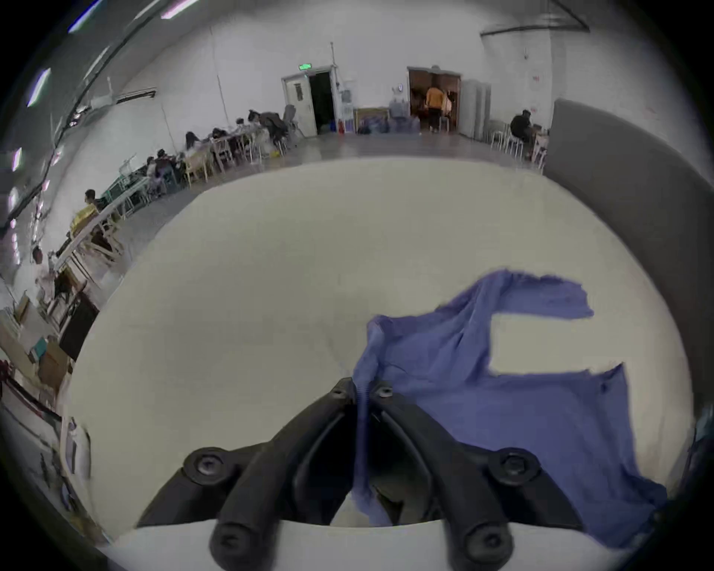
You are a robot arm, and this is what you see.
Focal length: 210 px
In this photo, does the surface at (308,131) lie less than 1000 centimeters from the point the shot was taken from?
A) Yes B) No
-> A)
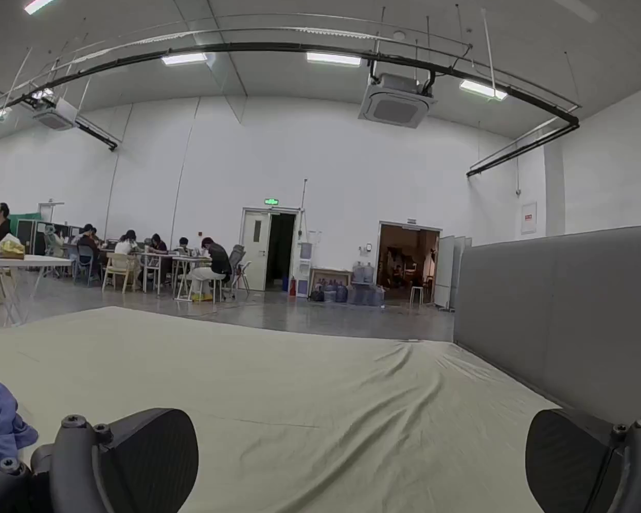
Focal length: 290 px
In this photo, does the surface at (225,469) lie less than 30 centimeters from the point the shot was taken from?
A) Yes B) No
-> B)
